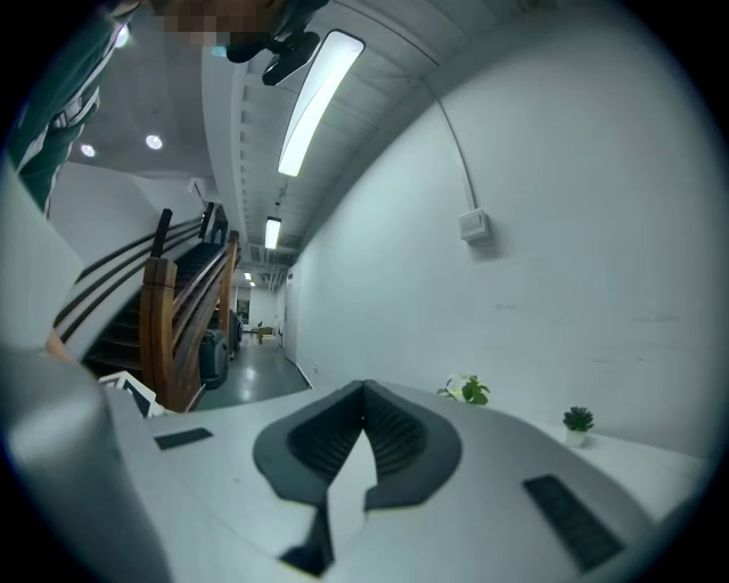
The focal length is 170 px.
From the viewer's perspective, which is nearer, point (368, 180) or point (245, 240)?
point (368, 180)

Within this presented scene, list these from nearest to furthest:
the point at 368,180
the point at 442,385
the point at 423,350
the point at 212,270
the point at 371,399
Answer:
1. the point at 371,399
2. the point at 442,385
3. the point at 423,350
4. the point at 368,180
5. the point at 212,270

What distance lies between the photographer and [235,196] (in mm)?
1617

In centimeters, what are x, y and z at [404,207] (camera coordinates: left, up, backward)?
(-19.6, 44.1, -81.7)

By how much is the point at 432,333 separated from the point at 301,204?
8.168ft

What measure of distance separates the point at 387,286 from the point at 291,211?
2.342 metres

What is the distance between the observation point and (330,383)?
4.690ft

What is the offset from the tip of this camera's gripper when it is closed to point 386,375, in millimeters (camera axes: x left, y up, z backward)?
(-110, -364, -721)

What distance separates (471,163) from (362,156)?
1.169 metres

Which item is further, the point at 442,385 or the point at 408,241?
the point at 408,241

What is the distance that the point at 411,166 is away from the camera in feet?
2.565

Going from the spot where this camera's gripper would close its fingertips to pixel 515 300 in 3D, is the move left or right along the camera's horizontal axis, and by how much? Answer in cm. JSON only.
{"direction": "right", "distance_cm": 42.6}

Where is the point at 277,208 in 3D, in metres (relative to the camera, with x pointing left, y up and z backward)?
(1.361, 1.294, -2.299)

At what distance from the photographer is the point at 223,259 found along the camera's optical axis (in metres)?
2.069

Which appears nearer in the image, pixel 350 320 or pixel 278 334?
pixel 350 320

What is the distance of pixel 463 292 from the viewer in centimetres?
54.1

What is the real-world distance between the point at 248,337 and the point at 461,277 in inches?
194.78

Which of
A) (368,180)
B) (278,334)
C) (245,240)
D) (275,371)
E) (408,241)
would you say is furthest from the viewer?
(278,334)

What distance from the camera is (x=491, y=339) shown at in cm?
44.3

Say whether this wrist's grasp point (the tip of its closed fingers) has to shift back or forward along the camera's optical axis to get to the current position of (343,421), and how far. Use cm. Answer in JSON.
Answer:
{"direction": "back", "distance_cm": 2.1}

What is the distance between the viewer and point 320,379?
1.681 m

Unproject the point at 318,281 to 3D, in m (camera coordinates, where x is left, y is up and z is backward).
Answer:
(0.564, 0.138, -1.966)

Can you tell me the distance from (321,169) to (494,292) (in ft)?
6.593

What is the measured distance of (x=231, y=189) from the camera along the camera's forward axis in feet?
4.885

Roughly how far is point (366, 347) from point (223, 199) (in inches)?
95.00

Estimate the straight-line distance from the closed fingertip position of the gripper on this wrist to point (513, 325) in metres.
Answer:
0.510

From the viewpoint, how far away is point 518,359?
0.366 meters
